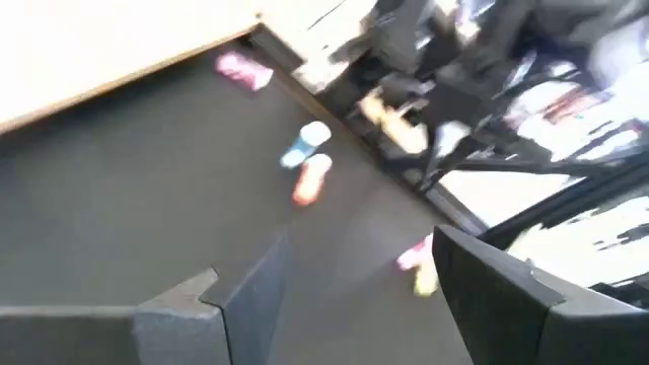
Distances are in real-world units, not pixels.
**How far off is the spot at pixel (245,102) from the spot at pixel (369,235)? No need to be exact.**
24 cm

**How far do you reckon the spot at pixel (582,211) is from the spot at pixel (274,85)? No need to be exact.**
50 cm

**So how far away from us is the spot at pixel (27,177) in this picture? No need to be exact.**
24 cm

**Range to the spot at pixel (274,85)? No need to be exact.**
50 cm

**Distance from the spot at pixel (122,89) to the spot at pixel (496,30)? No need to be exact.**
37 cm

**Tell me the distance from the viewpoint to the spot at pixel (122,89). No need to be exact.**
34 cm

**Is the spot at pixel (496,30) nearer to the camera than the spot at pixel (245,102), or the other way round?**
The spot at pixel (496,30)

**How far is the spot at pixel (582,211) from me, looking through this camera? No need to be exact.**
48 cm

